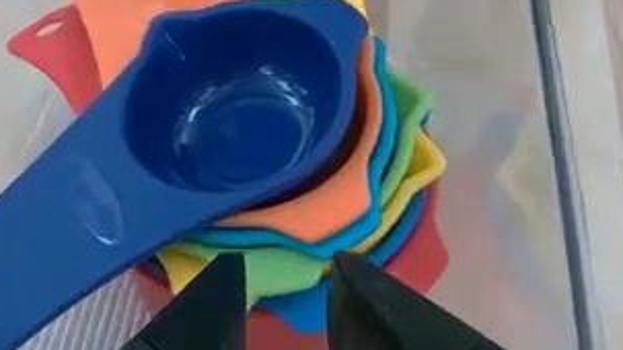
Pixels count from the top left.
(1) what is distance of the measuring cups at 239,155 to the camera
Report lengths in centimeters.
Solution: 15.7
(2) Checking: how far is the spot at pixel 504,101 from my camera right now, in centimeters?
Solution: 26.7
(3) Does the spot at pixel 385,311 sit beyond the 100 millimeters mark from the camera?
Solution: No.
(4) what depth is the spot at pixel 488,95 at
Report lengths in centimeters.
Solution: 26.8
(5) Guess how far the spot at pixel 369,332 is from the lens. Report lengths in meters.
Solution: 0.088
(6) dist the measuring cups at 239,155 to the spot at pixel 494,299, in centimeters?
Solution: 10.7
